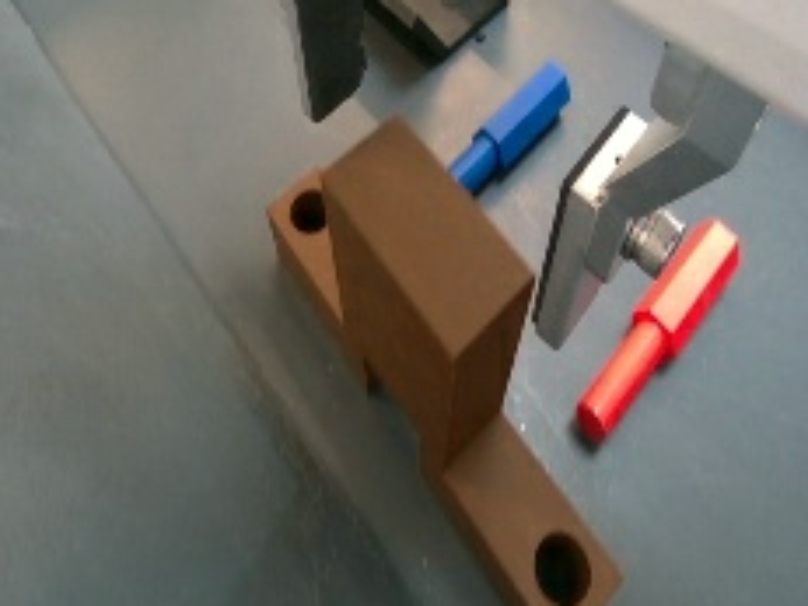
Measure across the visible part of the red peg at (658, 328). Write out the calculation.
True size: about 10.1 cm
Opposite edges: (584, 428), (730, 232)
Size in pixels = sqrt((730 - 584)^2 + (428 - 232)^2) = 244 px
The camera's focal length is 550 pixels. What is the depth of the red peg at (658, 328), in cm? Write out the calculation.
Depth = focal length * true size / size in pixels = 550 * 10.1 / 244 = 22.8 cm
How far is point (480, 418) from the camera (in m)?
0.192
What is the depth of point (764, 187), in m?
0.288
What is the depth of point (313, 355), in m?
0.251
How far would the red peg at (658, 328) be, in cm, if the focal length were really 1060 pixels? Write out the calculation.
Depth = focal length * true size / size in pixels = 1060 * 10.1 / 244 = 43.9 cm
